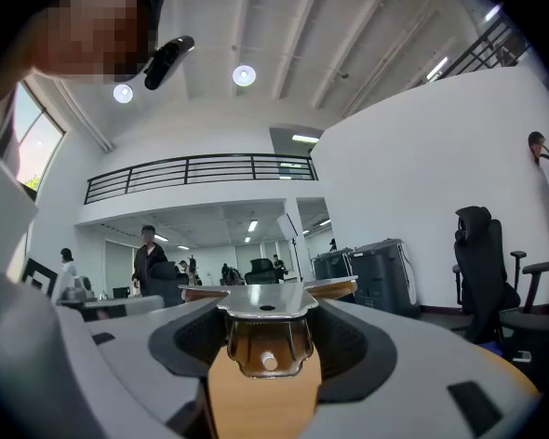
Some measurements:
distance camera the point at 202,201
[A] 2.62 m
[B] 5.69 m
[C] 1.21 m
A

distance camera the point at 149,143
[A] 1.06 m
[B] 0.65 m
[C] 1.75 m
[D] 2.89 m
D

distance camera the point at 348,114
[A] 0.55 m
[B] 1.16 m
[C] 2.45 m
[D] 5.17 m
D

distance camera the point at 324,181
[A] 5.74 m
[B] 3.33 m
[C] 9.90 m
B

